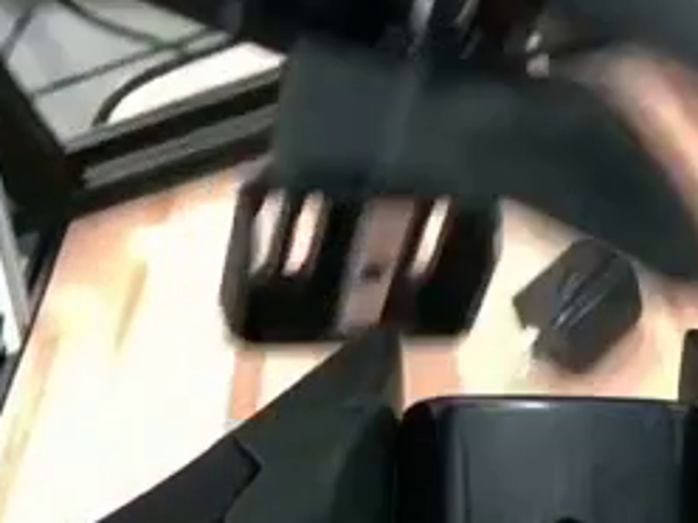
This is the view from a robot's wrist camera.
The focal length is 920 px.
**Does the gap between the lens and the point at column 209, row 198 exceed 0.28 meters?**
Yes

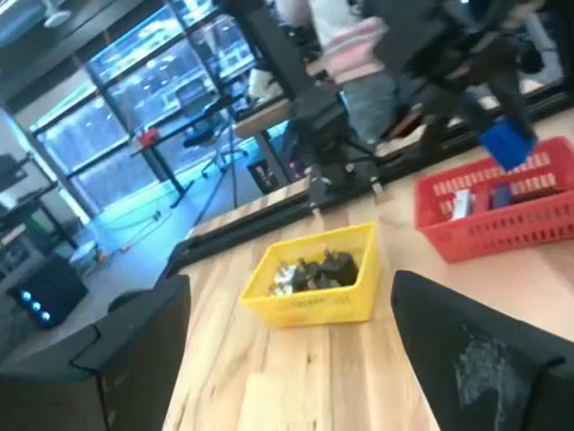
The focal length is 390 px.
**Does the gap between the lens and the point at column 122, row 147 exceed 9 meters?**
No

